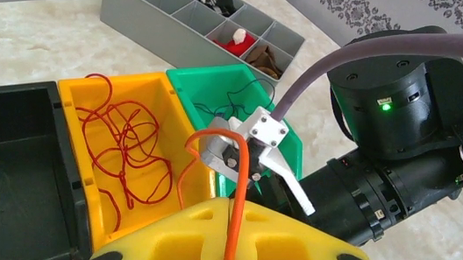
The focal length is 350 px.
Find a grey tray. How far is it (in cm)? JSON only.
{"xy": [160, 18], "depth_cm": 50.8}
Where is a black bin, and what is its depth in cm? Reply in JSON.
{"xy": [20, 236], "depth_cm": 30.9}
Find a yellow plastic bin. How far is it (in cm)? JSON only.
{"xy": [151, 90], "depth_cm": 41.1}
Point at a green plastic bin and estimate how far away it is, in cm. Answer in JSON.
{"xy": [206, 86], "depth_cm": 46.0}
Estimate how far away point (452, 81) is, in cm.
18.4
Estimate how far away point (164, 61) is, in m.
0.548
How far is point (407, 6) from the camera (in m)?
0.697
